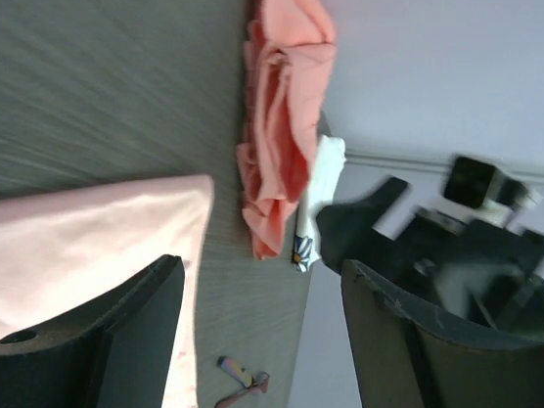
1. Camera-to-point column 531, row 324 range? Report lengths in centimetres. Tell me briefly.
About 29.3 centimetres.
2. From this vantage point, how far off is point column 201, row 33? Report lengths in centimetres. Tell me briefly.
Estimated at 31.7 centimetres.
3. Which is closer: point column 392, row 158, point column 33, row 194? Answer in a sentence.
It's point column 33, row 194.
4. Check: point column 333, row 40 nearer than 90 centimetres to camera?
Yes
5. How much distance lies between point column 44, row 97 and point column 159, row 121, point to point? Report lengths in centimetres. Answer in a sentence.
They're about 9.7 centimetres apart.
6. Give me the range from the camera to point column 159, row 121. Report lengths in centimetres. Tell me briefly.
About 28.0 centimetres from the camera.
